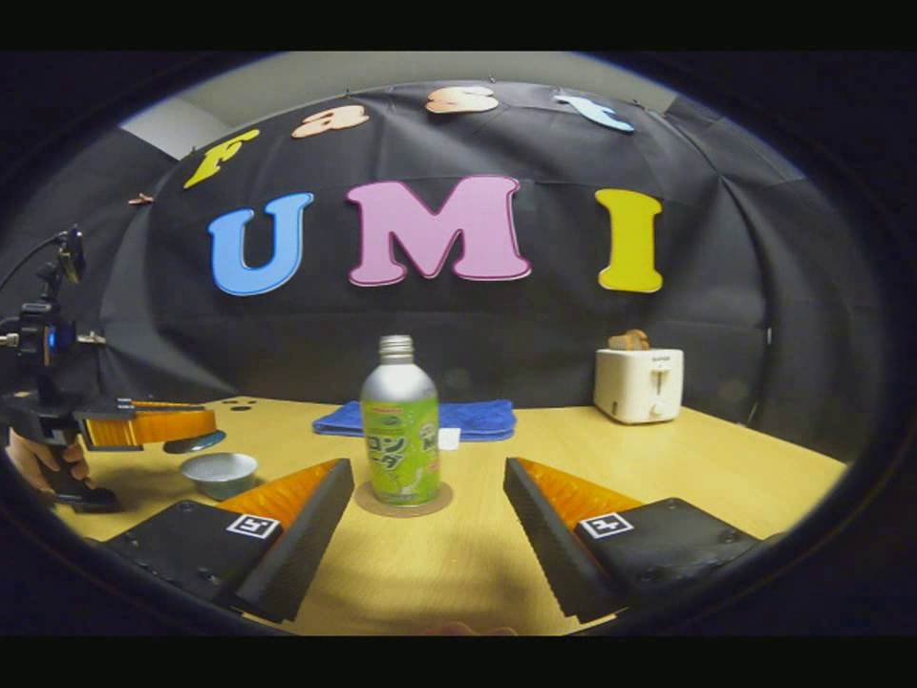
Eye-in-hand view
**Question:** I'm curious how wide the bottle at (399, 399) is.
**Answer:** 0.060 m

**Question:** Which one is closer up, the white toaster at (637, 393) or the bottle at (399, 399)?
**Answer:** the bottle

